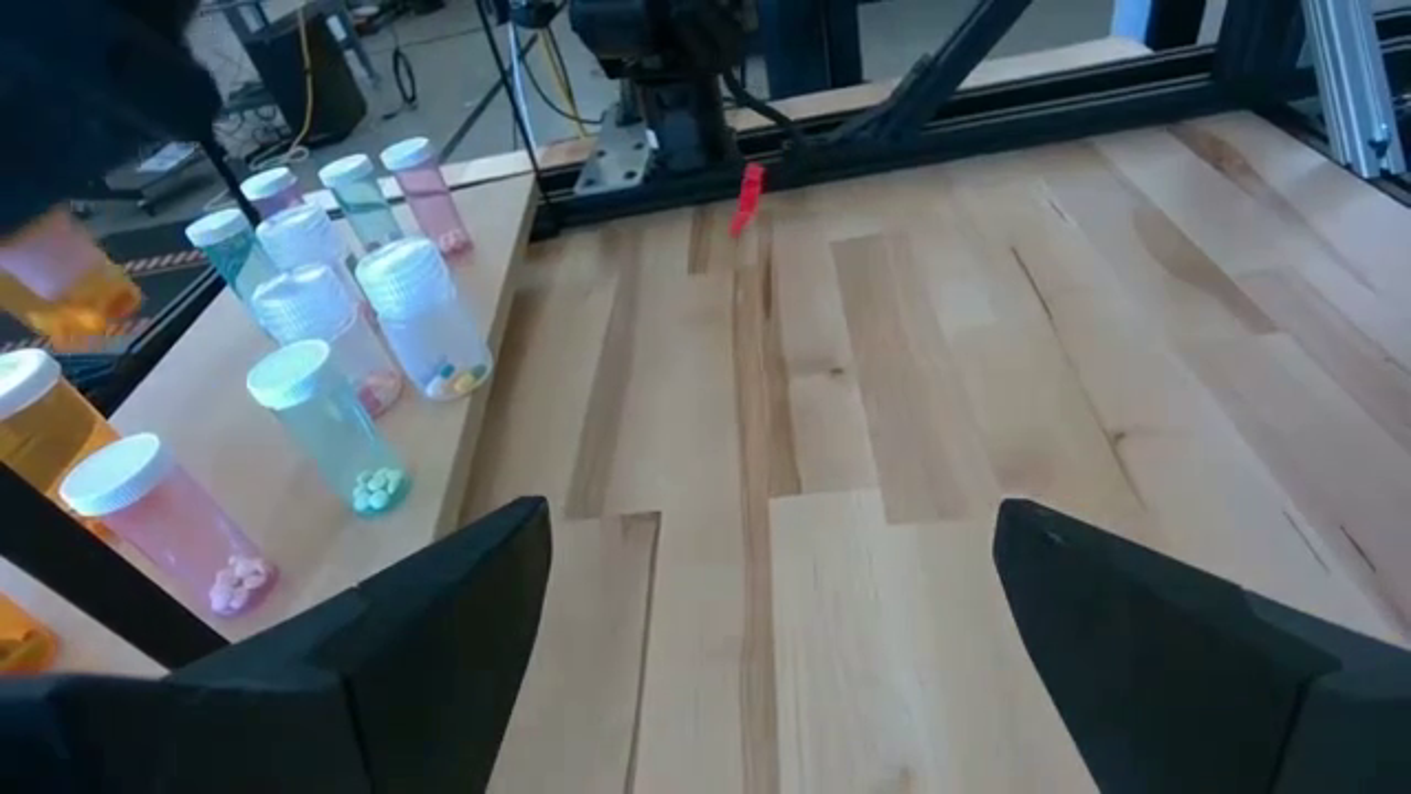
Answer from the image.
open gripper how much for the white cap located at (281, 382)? 2.6 centimeters wide.
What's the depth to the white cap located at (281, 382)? Roughly 22.2 centimeters from the viewpoint.
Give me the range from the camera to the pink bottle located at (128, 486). Somewhere near 19.7 centimeters.
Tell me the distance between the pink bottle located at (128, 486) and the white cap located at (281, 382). Approximately 4.8 centimeters.
